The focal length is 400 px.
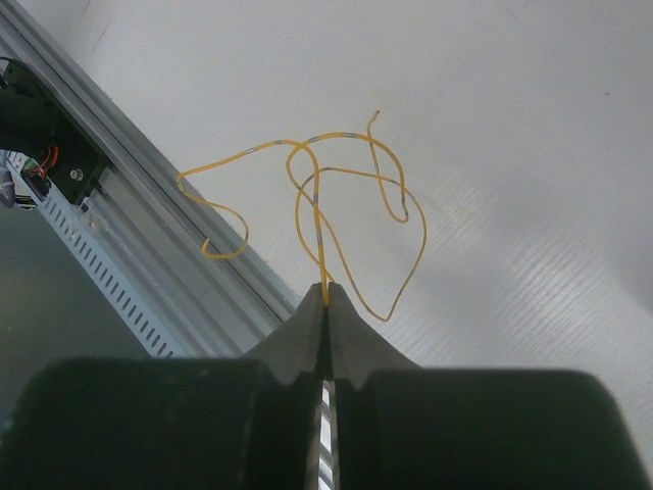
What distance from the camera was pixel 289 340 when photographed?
0.090 metres

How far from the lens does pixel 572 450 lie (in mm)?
30

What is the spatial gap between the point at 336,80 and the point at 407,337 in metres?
0.215

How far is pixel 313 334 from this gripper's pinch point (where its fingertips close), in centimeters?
5.4

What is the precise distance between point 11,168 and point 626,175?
63.8 centimetres

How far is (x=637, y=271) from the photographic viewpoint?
25.3 cm

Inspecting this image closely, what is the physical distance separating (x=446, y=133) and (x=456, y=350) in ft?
0.532

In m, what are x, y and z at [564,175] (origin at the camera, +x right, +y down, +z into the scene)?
(0.160, -0.051, 0.266)

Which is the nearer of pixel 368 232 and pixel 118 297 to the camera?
pixel 368 232

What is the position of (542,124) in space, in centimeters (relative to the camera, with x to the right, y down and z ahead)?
(14.7, -8.7, 27.0)

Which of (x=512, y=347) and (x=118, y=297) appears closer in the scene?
(x=512, y=347)

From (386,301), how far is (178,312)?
8.39 inches

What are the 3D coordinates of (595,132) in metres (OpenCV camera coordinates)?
(0.176, -0.078, 0.259)

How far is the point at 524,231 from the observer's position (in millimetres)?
276

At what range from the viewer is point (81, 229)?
446mm

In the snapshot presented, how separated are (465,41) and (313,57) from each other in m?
0.121

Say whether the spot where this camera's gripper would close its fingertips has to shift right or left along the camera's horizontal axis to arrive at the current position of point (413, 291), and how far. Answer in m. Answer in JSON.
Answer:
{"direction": "right", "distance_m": 0.068}

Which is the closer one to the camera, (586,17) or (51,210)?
(586,17)

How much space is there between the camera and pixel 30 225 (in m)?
0.483

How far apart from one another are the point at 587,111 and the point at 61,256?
53.3 centimetres

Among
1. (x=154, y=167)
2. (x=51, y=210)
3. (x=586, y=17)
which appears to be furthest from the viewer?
(x=51, y=210)

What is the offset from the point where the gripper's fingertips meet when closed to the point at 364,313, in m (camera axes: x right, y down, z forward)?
(0.031, 0.034, 0.174)

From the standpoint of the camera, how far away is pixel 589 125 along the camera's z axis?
260 mm

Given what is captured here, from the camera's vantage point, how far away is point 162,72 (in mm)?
394

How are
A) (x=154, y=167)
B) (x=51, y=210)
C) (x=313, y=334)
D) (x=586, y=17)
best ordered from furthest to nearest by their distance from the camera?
(x=51, y=210), (x=154, y=167), (x=586, y=17), (x=313, y=334)

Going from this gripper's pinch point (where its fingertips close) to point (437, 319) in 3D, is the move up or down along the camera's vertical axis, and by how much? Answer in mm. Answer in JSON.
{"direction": "down", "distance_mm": 34}

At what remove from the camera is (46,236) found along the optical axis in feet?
1.547
